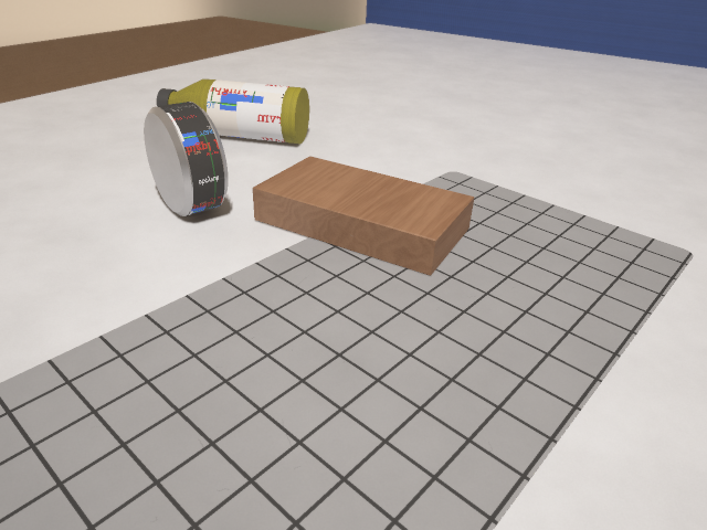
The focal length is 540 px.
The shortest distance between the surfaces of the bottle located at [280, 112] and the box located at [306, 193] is 9 centimeters.
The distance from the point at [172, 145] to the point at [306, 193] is 10 centimeters.
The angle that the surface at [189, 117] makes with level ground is 25°.
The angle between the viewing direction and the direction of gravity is 58°.
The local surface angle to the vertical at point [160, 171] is 0°.
